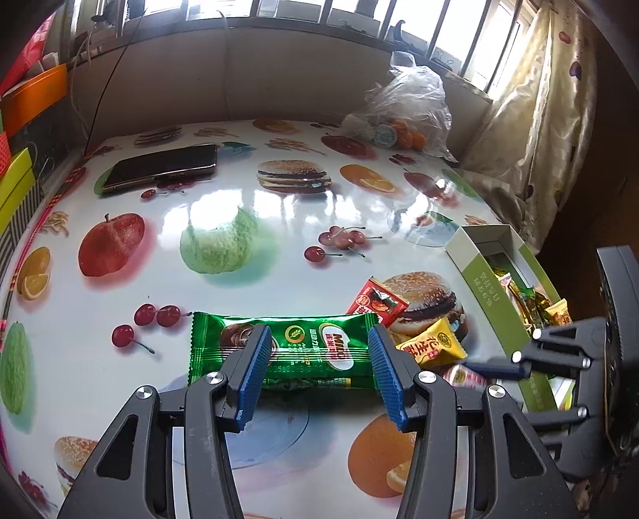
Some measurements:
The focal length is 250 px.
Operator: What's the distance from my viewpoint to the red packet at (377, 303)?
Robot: 17.9 cm
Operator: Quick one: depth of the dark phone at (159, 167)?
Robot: 24.5 cm
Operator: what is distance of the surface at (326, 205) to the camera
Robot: 26.2 cm
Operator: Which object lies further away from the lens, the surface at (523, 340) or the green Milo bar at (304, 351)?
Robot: The surface at (523, 340)
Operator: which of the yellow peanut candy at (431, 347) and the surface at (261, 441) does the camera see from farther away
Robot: The yellow peanut candy at (431, 347)
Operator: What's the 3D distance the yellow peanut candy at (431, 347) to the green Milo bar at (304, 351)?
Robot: 9.2 cm
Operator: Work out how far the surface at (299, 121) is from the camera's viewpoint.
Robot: 42.4 cm
